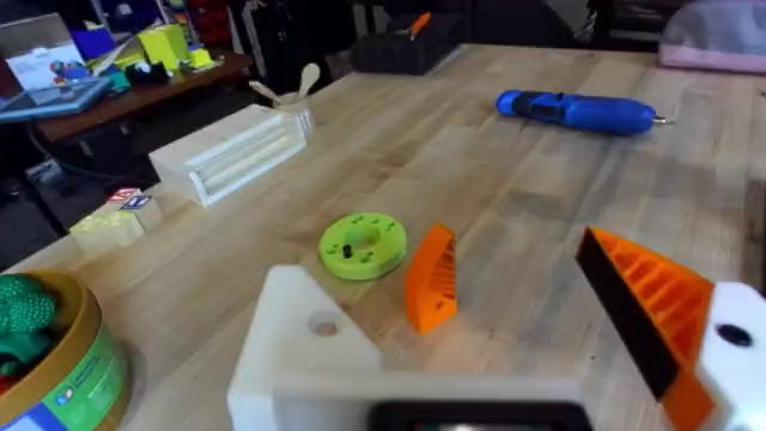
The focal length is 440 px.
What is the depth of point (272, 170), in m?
0.636
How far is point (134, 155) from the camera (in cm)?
148.6
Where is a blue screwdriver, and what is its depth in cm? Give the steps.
Location: (613, 115)
Edge pixels: (581, 129), (584, 95)
Apparent size = sqrt((584 - 581)^2 + (129 - 95)^2) = 34 px
Physical size ≈ 4.5 cm
Distance from the camera = focal length * physical size / apparent size = 440 * 4.5 / 34 = 58.2 cm
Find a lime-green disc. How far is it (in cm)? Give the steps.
Location: (363, 243)
Edge pixels: (318, 246), (406, 246)
Apparent size = 406 - 318 = 88 px
Physical size ≈ 9.0 cm
Distance from the camera = focal length * physical size / apparent size = 440 * 9.0 / 88 = 45.0 cm
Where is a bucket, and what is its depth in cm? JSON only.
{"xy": [70, 395], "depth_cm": 28.4}
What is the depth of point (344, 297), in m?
0.413
